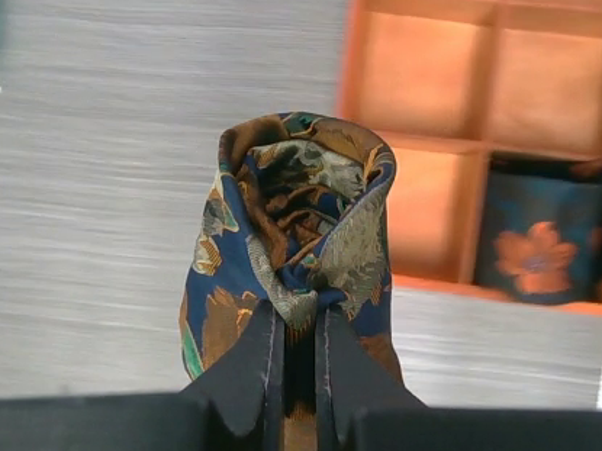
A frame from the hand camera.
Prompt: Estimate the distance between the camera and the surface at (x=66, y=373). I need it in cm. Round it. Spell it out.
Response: forty-three centimetres

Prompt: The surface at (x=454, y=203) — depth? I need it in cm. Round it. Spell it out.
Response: thirty-eight centimetres

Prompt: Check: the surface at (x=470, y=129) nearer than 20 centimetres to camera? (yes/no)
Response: no

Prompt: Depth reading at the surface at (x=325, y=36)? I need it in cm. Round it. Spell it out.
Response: forty centimetres

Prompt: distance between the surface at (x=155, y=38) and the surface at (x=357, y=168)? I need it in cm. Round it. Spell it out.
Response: twenty-nine centimetres

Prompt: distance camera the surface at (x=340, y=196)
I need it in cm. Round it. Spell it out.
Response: eighteen centimetres

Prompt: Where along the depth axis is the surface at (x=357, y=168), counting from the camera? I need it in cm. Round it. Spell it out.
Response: seventeen centimetres

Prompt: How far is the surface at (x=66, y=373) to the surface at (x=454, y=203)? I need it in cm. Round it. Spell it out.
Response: thirty-one centimetres

